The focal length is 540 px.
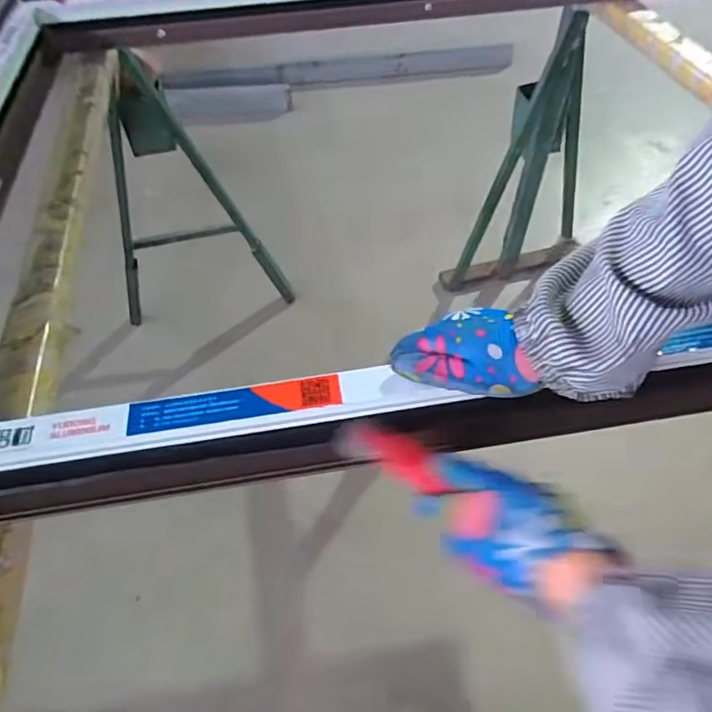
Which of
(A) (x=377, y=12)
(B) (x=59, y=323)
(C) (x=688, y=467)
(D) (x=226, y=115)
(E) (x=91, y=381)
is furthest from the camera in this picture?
(D) (x=226, y=115)

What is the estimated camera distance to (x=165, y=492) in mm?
425

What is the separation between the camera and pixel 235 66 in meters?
2.582

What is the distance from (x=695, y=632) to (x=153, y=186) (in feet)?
4.775

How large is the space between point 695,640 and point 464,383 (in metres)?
0.189

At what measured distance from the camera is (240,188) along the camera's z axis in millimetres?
2749

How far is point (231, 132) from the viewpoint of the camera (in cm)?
250.9

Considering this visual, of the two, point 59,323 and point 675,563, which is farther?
point 675,563

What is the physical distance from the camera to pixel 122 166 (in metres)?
1.320

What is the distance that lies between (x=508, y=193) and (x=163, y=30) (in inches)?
39.81

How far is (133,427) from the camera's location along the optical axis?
1.261 ft

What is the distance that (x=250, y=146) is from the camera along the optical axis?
2605 millimetres

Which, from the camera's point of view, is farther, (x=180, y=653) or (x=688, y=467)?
(x=688, y=467)

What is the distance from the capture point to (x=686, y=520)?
1.237 metres

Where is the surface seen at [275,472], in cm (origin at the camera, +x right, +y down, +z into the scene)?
(-6.4, 9.4, 43.3)

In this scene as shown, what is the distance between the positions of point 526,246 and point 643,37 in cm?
93.5

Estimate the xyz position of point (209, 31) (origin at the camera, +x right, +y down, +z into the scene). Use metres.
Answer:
(-0.262, -0.581, 0.966)

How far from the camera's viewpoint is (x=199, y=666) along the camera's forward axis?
112.8 centimetres

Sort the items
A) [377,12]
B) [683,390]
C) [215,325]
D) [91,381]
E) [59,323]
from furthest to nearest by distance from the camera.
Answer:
[215,325] > [91,381] > [377,12] > [59,323] > [683,390]

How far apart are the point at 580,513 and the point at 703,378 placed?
0.978 m

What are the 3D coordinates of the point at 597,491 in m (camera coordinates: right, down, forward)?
(0.592, 0.331, 1.317)

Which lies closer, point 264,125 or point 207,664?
point 207,664

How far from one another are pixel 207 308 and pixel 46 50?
0.947m
